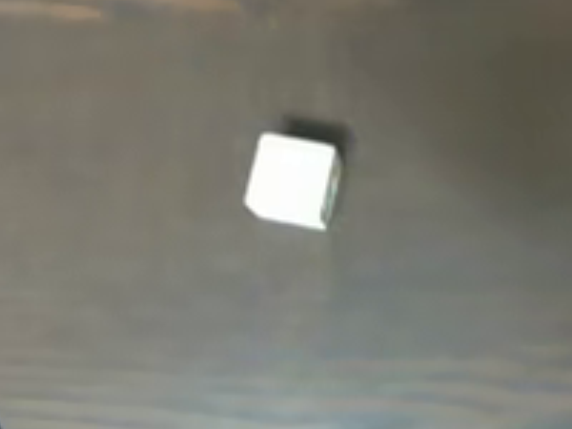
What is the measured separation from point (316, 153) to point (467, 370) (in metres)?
0.11

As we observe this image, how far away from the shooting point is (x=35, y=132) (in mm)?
429

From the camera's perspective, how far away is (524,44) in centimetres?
39.8

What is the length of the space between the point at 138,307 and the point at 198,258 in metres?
0.03

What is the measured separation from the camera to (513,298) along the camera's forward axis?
380 millimetres

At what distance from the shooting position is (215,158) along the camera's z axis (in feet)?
1.35

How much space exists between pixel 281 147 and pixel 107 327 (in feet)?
0.35

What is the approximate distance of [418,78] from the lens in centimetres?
40.4

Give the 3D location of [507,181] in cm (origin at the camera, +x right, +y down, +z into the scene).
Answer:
(9.5, -1.4, 38.9)

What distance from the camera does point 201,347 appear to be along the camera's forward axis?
1.311 feet

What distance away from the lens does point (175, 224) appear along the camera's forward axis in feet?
1.35

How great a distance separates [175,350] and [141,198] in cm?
6.7

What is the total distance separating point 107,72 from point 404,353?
18.1 centimetres

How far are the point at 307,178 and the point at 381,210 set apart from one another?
4.1 centimetres

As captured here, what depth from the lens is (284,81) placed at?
41.4cm

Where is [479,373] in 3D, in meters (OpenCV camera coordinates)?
(0.079, 0.064, 0.377)

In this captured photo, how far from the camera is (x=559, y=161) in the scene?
0.39m

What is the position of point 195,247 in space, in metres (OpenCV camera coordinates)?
(-0.036, 0.013, 0.407)
